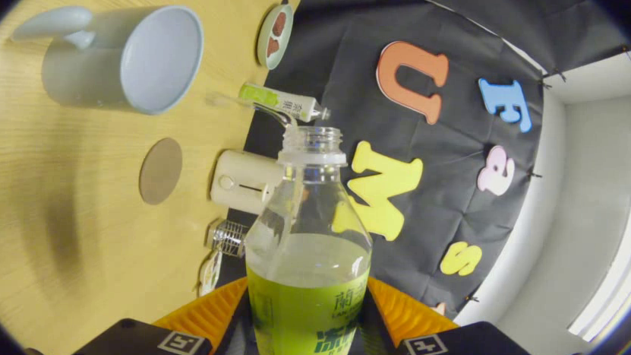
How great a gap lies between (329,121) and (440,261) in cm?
85.6

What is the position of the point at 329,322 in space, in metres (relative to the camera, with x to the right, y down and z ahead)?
(0.006, 0.072, 0.088)

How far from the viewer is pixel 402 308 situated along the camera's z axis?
92 millimetres

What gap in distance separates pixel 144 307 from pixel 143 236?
7.58 inches

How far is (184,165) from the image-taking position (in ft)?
1.312

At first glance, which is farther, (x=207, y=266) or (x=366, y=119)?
(x=366, y=119)

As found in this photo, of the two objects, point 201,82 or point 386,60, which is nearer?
point 201,82

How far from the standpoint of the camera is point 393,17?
2.207ft

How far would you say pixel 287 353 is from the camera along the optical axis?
88 millimetres

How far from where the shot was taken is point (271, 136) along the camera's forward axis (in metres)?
0.742

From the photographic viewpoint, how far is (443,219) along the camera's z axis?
90.0 cm

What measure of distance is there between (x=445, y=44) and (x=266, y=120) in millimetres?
772

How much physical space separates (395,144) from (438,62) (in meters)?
0.419

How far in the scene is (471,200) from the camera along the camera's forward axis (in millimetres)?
896

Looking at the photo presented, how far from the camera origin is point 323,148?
9.9cm

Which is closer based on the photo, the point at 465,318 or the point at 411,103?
the point at 411,103

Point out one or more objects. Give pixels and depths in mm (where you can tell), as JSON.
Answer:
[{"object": "tube", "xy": [282, 102], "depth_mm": 495}, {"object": "wooden table", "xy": [67, 229]}, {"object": "bottle", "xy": [309, 260], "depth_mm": 89}, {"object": "cup", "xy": [124, 58]}, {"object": "small dish", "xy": [275, 36]}, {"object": "coaster", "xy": [160, 170], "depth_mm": 328}]

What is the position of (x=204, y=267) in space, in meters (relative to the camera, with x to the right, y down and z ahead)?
(-0.310, 0.288, 0.593)
